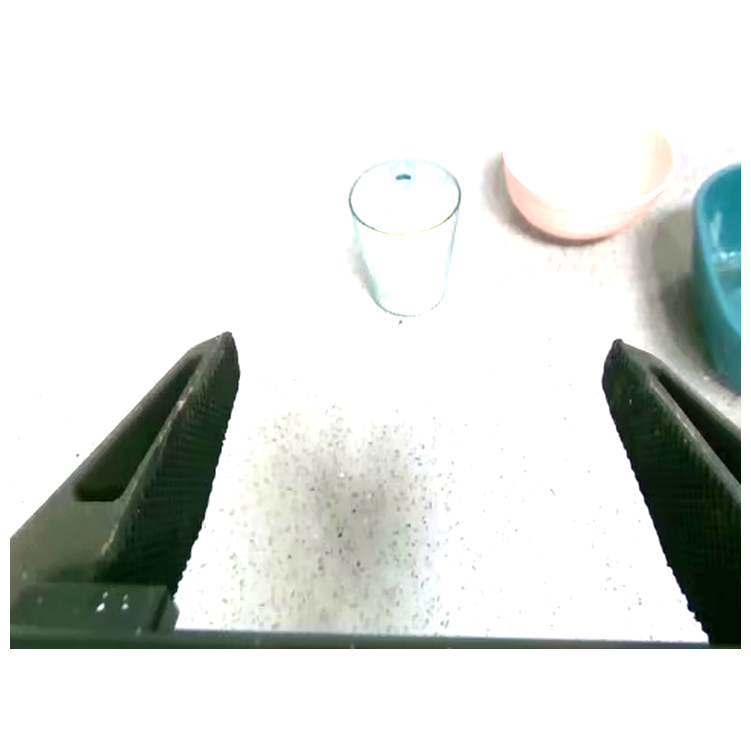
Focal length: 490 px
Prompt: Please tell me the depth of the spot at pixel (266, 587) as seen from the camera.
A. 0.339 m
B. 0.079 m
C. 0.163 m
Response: A

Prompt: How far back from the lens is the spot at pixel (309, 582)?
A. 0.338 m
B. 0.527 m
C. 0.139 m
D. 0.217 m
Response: A

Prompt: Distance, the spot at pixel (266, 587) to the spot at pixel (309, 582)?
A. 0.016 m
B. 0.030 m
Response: B

